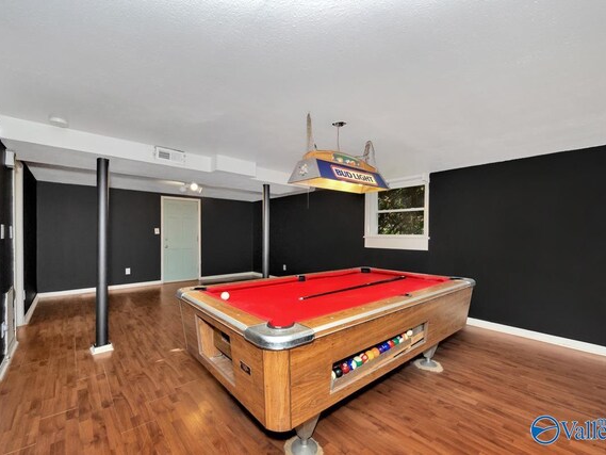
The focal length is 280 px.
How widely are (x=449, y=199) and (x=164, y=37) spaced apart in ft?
12.9

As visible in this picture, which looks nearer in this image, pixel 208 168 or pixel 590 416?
pixel 590 416

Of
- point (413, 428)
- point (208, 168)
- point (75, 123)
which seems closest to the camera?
point (413, 428)

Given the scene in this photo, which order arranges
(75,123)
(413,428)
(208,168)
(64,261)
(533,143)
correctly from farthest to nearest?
(64,261), (208,168), (533,143), (75,123), (413,428)

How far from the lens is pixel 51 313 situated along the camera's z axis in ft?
13.4

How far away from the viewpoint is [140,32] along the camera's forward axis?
1371 mm

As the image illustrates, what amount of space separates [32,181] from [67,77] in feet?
13.0

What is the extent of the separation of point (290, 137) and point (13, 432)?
2.98 meters

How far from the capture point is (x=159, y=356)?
2769 mm

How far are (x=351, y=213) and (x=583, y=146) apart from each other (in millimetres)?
3136

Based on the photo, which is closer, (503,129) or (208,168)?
(503,129)

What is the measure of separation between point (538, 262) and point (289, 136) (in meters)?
3.24

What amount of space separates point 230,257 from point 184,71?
625 cm

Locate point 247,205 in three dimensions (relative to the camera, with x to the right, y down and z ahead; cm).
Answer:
(-157, -63, 797)

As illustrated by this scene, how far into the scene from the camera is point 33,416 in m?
1.85

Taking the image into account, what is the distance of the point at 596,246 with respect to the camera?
3012mm

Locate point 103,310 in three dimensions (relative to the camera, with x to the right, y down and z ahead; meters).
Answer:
(-2.04, 0.85, 2.88)

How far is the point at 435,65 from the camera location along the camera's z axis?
1651mm

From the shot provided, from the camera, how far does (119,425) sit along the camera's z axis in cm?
177

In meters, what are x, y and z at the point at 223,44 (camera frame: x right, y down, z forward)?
(-0.41, -0.94, 1.45)

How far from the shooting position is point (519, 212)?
11.5 ft

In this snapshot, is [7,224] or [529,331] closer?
[7,224]

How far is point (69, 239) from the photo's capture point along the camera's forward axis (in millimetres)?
5304
